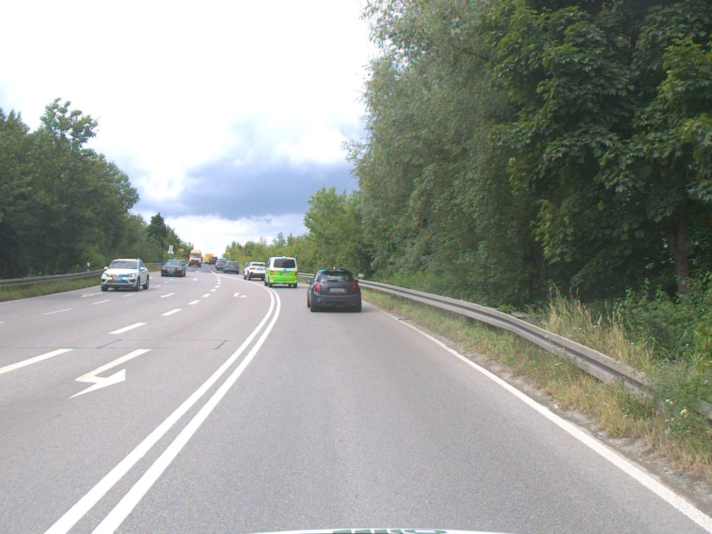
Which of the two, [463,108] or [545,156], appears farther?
[463,108]

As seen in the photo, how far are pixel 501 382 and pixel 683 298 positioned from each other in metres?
4.77

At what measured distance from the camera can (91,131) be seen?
48197 millimetres

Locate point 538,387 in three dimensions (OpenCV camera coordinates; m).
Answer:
(2.28, 1.44, 8.99)

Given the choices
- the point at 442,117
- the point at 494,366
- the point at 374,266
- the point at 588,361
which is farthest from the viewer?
the point at 374,266

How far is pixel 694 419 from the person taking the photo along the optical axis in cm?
558

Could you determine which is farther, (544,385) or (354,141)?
(354,141)

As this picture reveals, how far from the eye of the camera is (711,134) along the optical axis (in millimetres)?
10109

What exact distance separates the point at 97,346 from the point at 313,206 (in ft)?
172

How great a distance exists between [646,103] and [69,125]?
4210 centimetres

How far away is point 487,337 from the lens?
45.7 feet

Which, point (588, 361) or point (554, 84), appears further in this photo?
point (554, 84)

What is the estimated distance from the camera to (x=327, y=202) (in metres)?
60.6

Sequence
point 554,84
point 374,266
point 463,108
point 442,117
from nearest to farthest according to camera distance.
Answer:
point 554,84
point 442,117
point 463,108
point 374,266

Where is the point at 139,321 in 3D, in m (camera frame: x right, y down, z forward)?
(-6.04, 1.45, 20.02)

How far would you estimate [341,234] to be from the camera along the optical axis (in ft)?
168

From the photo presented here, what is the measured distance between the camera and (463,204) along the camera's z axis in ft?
70.4

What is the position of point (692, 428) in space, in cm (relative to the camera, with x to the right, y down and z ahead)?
(267, 122, 574)

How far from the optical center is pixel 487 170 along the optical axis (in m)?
19.6

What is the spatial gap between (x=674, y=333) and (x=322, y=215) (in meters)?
49.8

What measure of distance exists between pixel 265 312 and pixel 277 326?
5.71 meters

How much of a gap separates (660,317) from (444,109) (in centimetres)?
1140

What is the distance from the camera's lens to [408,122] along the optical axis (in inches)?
934
